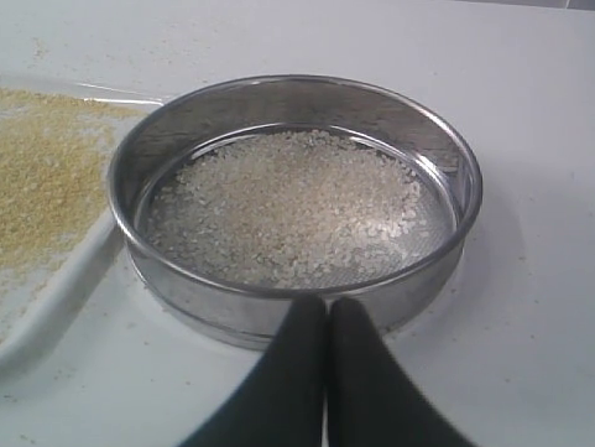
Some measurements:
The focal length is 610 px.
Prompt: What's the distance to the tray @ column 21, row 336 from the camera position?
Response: The tray @ column 21, row 336 lies at roughly 31.5 centimetres from the camera.

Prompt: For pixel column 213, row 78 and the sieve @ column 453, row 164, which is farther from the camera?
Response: Between the sieve @ column 453, row 164 and pixel column 213, row 78, the one that lies farther from the camera is pixel column 213, row 78.

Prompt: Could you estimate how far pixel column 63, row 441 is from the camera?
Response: Along the camera's viewing axis, pixel column 63, row 441 is 28.4 centimetres out.

